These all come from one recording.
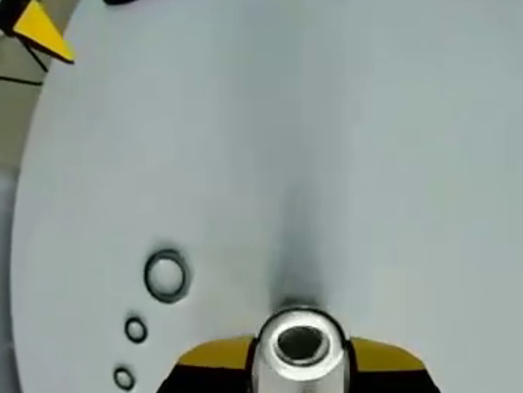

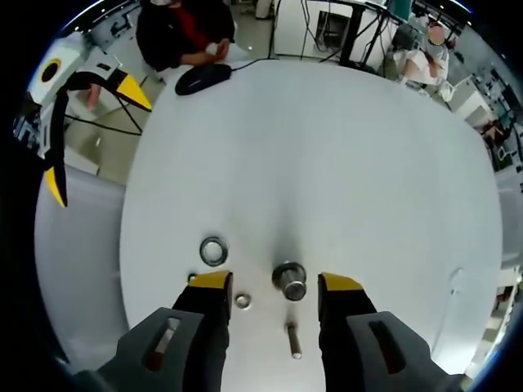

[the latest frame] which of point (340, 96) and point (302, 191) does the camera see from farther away Point (340, 96)
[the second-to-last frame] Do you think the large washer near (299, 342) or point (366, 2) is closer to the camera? The large washer near (299, 342)
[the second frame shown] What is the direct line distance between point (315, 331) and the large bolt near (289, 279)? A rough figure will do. 0.11 meters
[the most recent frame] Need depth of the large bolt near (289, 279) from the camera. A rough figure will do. 0.13 meters
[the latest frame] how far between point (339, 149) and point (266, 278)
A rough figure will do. 0.19 meters
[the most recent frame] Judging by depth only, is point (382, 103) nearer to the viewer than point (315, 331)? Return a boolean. False
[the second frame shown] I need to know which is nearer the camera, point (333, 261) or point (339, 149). Point (333, 261)
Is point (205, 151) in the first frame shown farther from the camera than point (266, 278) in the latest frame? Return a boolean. True
